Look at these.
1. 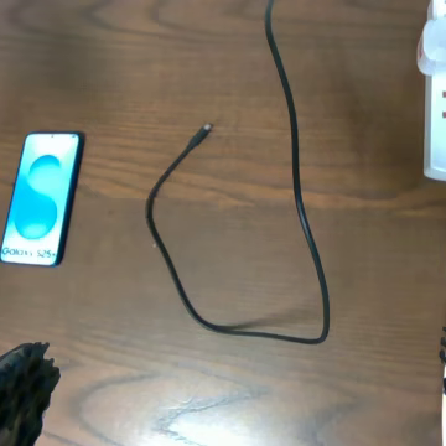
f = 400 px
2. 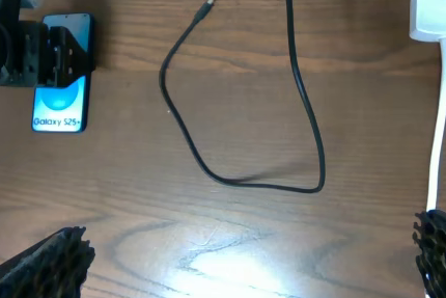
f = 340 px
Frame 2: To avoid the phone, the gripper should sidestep right.
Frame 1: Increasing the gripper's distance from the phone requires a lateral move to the right.
